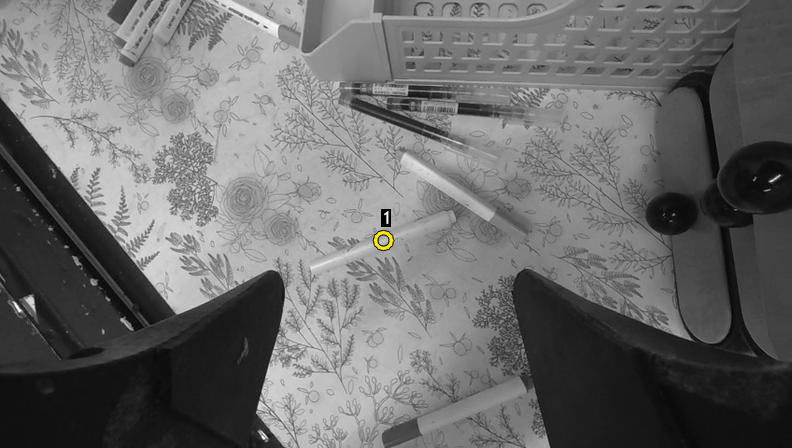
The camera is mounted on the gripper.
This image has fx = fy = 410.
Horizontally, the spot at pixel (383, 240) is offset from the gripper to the left.
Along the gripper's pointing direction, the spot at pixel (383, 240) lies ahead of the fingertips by 11.7 cm.
